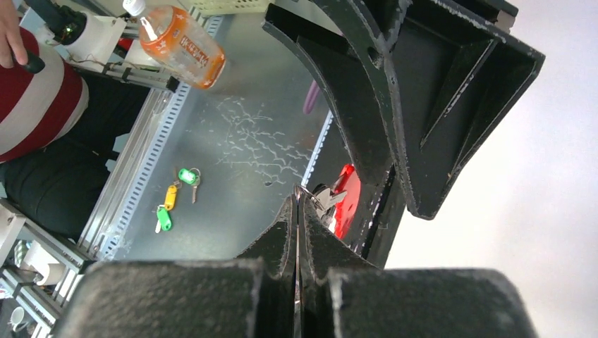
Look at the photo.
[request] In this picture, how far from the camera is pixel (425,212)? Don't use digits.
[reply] fourteen centimetres
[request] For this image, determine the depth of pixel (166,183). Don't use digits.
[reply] sixty-one centimetres
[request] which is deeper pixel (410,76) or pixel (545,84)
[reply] pixel (545,84)
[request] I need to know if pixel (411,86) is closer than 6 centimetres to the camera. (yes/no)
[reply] no
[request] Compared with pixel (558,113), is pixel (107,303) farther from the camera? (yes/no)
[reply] no
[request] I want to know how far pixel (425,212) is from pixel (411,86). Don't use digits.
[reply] six centimetres
